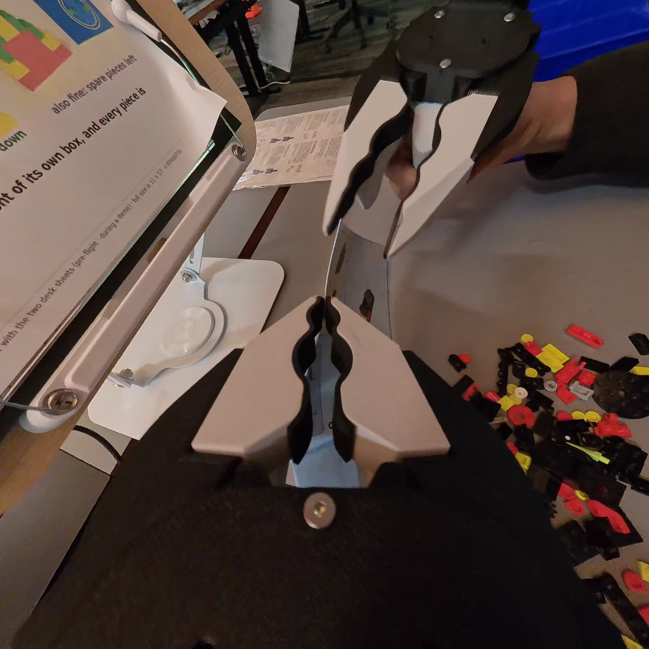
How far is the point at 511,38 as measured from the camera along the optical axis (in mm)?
149

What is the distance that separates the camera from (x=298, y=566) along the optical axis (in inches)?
1.71

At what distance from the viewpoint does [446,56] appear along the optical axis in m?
0.16

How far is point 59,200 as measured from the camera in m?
0.13

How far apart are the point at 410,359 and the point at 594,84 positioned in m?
0.29

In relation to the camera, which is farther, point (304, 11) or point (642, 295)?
point (304, 11)

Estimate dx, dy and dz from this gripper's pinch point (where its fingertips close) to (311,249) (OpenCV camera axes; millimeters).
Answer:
(-16, -79, 186)

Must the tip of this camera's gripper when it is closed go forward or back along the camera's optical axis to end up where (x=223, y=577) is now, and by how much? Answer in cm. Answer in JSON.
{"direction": "back", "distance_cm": 11.0}

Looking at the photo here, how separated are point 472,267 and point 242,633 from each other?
0.30 meters

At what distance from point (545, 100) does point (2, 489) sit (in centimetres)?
40.8

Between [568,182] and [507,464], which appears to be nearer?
[507,464]

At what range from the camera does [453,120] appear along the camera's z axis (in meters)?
0.15

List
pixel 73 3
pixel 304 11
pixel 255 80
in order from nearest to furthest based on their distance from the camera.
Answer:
pixel 73 3
pixel 255 80
pixel 304 11

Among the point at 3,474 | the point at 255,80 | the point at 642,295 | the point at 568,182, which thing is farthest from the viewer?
the point at 255,80

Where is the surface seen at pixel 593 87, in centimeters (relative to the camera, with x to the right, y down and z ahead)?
(21.0, -18.5, 21.3)

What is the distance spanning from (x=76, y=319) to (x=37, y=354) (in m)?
0.02

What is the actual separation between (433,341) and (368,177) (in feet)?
0.48

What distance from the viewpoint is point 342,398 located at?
0.08 meters

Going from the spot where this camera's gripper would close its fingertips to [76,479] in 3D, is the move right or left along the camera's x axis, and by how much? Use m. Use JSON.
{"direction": "left", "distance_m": 0.231}

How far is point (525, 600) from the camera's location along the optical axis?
0.04m

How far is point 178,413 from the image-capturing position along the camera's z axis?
72 mm

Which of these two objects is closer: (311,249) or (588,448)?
(588,448)

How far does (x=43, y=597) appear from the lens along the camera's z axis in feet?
0.69

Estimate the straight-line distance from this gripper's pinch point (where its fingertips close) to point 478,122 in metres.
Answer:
0.12

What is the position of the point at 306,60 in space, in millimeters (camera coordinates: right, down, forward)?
(-183, -2622, 2703)

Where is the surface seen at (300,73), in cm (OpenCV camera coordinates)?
(-22.6, -237.3, 257.8)

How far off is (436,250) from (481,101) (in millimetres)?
154
